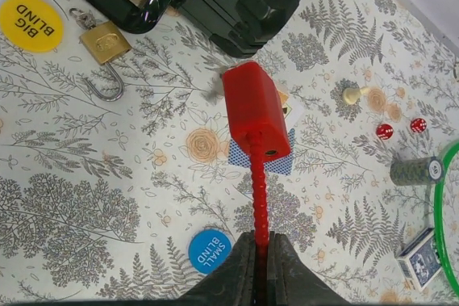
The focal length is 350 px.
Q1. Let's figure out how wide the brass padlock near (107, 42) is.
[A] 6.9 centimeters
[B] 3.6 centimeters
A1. [B]

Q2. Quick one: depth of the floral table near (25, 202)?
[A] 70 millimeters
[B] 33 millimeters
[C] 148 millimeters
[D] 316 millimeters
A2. [D]

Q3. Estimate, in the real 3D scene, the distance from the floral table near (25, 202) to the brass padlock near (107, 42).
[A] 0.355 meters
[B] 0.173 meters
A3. [B]

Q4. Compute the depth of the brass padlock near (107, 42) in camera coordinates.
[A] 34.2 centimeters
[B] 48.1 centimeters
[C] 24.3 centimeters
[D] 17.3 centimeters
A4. [A]

